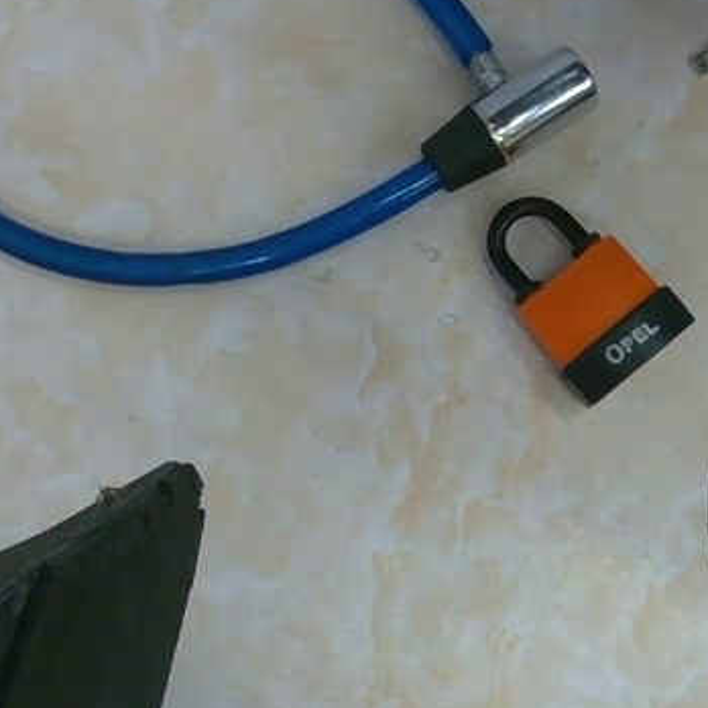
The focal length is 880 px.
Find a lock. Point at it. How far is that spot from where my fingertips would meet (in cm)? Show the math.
Where the fingertips would meet: pixel (451, 491), depth ≈ 14.9 cm
Lock: pixel (601, 316), depth ≈ 29.0 cm
Forward = object depth - fingertip depth = 29.0 - 14.9 = 14.1 cm
Right of the fingertips ≈ 4.9 cm
Down from the fingertips ≈ -3.9 cm
Distance = √(forward² + right² + down²) = √(14.1² + 4.9² + (-3.9)²) = 15.4 cm
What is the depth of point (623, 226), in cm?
31.4
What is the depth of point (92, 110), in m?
0.312
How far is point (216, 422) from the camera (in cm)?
30.6
